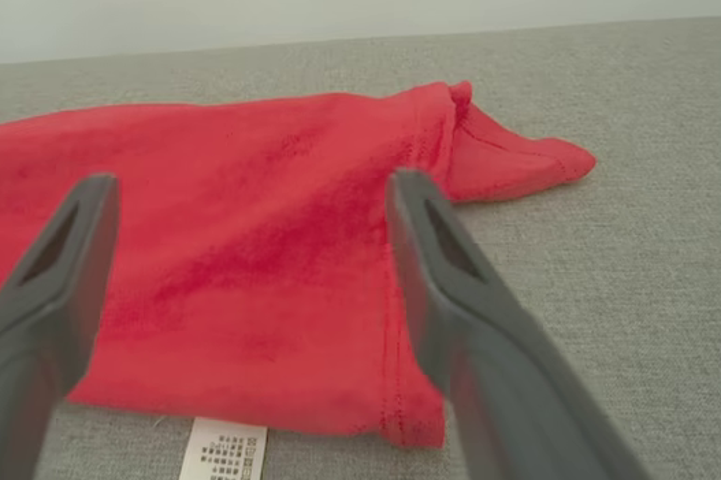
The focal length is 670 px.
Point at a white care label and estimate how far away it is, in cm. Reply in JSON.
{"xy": [223, 456], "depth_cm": 21.6}
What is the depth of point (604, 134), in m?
0.34
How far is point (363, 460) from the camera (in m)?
0.21
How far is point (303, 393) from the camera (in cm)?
21.4
